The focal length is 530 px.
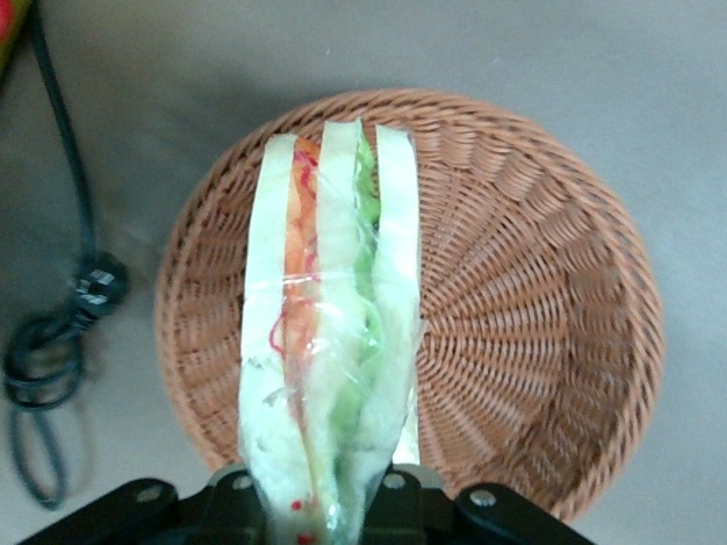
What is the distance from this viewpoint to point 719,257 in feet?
1.02

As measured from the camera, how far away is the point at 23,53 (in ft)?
1.17

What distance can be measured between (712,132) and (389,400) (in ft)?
0.93

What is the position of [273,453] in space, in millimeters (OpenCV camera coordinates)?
(-19, 38, 112)

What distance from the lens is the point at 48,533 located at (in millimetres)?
101

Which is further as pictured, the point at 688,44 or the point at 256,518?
the point at 688,44

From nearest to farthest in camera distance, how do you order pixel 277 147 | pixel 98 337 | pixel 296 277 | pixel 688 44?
1. pixel 296 277
2. pixel 277 147
3. pixel 688 44
4. pixel 98 337

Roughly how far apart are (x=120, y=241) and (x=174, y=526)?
0.31 m

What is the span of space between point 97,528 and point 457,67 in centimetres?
29.2

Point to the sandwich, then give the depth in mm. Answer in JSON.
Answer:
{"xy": [332, 344], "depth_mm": 120}

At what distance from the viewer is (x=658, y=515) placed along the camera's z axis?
353 millimetres

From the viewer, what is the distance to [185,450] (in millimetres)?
409

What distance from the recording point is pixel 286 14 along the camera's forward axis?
32.2cm

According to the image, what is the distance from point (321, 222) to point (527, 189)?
0.20 meters

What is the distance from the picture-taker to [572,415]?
31.9 cm

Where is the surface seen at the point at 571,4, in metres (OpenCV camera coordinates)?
(0.118, -0.152, 0.294)

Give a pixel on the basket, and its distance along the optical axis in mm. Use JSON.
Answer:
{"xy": [537, 330], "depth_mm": 326}

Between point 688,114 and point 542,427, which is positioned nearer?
point 688,114

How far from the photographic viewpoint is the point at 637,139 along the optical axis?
303 mm
